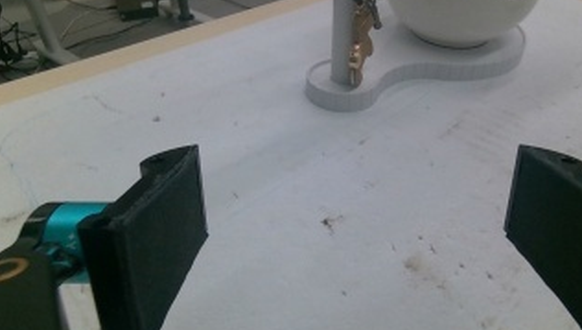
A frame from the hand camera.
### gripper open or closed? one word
open

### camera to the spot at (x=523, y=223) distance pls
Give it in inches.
Approximately 3.8 in

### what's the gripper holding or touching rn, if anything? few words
nothing, jaws are empty

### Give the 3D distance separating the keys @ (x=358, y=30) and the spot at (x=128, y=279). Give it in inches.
Approximately 9.7 in

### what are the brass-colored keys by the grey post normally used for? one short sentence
They're used to open locks.

